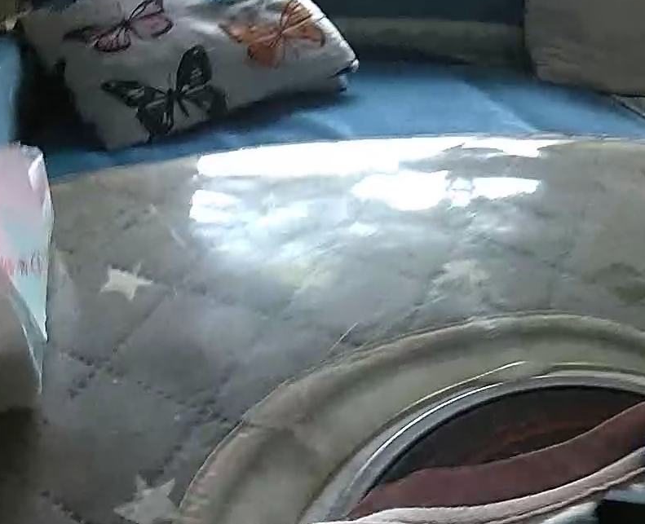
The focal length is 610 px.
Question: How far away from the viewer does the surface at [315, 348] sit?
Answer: 24.7 cm.

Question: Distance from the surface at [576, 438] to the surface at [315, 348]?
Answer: 11.1 cm.

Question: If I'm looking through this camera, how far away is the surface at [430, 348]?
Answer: 25.1 cm.

